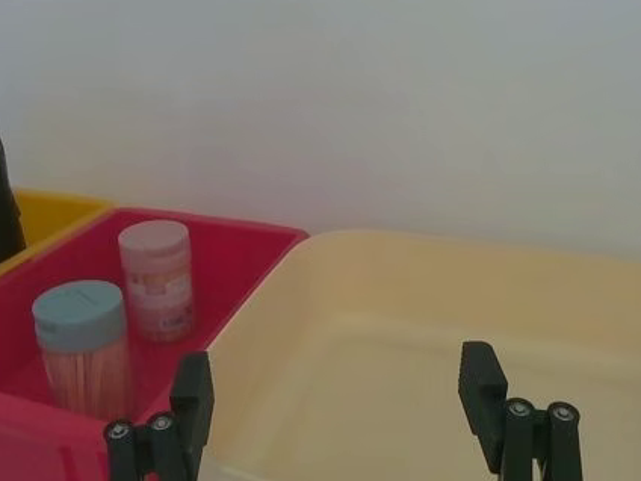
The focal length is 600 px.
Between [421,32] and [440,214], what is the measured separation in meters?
0.143

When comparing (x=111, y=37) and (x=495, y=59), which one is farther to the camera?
(x=111, y=37)

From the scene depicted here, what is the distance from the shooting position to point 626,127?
409 mm

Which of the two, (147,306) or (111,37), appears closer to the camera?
(147,306)

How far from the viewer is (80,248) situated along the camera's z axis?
0.452 metres

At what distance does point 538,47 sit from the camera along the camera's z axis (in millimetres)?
406

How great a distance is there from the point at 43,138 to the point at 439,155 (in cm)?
39.1

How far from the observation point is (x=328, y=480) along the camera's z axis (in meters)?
0.332

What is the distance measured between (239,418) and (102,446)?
9.9 cm

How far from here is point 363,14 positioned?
17.32 inches

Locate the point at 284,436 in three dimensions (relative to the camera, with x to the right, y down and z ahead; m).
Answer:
(-0.021, 0.118, 0.358)

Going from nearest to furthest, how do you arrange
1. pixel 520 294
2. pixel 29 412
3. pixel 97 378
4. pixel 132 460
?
pixel 132 460
pixel 29 412
pixel 97 378
pixel 520 294

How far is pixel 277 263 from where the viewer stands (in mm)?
388

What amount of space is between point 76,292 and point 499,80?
0.318 metres

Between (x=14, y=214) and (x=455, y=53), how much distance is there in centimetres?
36.8

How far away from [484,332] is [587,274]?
8.2 centimetres

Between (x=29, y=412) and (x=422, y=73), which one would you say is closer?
(x=29, y=412)

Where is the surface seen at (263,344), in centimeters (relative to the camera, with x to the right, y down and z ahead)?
(-3.5, 6.4, 36.9)

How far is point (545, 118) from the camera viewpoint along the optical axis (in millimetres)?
427

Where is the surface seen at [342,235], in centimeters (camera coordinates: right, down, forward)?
(1.6, -0.4, 44.2)

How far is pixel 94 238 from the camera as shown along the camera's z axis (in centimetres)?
46.6

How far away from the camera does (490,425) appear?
149 millimetres

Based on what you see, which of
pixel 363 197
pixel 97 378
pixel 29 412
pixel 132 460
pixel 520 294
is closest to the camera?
pixel 132 460
